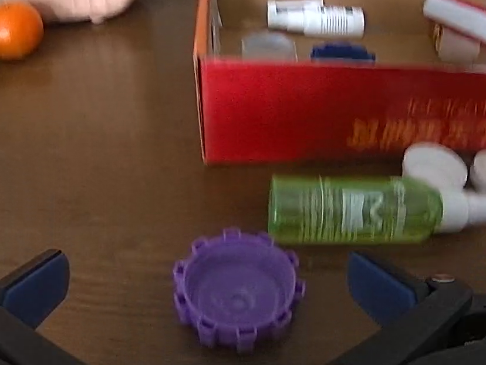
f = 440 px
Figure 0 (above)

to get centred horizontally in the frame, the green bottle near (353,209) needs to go left.
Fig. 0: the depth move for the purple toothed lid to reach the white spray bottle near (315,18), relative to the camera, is farther
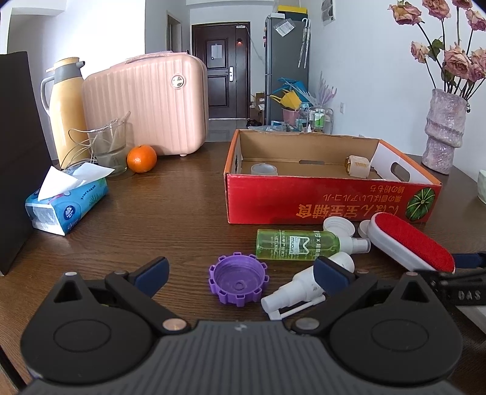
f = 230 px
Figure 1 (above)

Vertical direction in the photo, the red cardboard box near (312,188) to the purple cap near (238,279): down.
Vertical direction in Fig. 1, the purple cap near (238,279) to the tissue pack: up.
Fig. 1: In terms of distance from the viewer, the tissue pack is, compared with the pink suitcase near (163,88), closer.
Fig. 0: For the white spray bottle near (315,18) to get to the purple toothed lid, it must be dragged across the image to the left.
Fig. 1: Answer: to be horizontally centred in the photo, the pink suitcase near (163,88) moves right.
